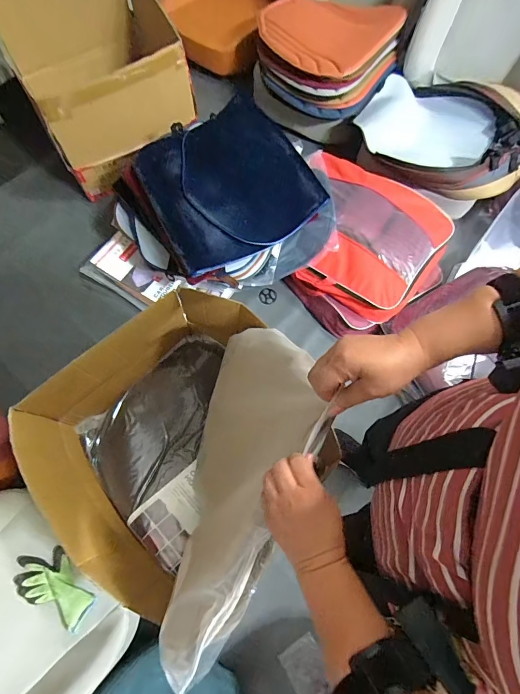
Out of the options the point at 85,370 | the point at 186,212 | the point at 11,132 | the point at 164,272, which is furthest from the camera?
the point at 11,132

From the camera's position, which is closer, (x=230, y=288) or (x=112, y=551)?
(x=112, y=551)

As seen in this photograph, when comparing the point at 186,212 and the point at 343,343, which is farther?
the point at 186,212

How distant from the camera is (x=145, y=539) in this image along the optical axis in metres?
0.836

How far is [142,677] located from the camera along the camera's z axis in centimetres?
84.4

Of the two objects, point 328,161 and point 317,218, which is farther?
point 328,161

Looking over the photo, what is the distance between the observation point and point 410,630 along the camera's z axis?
289mm

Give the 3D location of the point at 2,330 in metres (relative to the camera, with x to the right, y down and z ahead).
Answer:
(-0.961, -0.058, 1.365)

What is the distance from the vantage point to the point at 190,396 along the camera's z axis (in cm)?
101.9

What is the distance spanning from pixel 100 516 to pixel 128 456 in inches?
6.97

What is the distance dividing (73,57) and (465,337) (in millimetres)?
2011

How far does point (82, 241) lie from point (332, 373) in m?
1.419

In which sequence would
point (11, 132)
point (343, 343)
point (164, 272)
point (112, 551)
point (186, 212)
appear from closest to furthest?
point (343, 343), point (112, 551), point (186, 212), point (164, 272), point (11, 132)

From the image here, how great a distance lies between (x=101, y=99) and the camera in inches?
54.10

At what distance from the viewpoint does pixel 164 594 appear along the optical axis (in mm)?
700

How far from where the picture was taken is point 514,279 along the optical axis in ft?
1.106

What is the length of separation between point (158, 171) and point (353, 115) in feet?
2.578

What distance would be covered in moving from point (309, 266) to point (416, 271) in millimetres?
337

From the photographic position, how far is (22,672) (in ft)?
2.713

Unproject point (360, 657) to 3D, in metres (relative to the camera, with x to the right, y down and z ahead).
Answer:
(0.080, 0.247, 0.278)

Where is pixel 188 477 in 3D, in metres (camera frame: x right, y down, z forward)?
(-0.190, 0.347, 0.947)

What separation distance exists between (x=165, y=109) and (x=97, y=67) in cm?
55.1

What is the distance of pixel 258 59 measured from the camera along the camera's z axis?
144.9 centimetres
